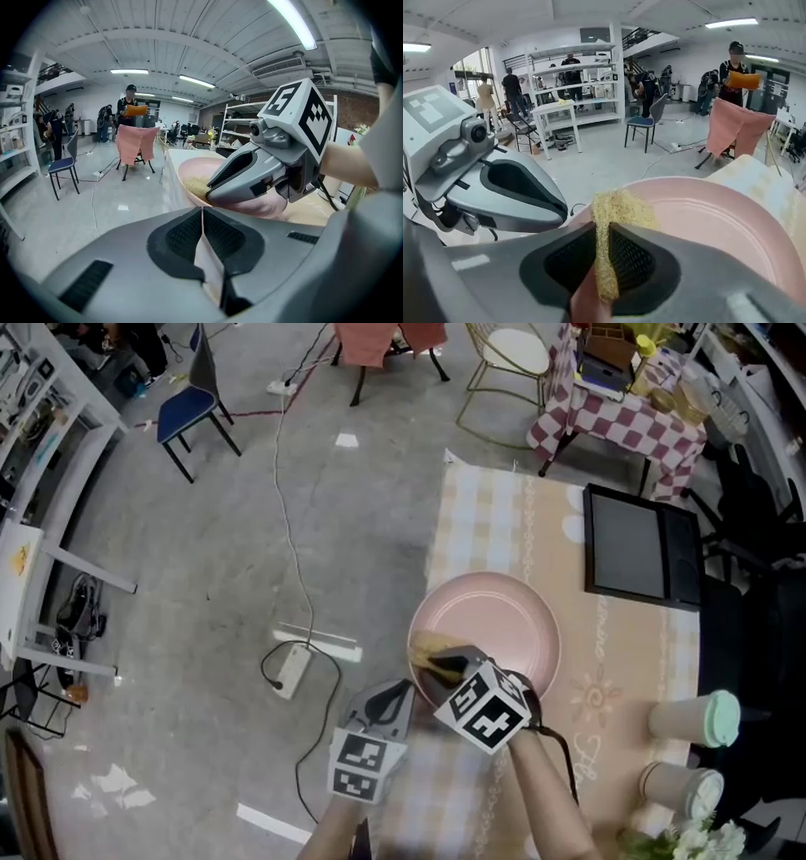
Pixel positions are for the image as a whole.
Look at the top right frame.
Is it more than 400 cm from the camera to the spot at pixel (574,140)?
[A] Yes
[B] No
B
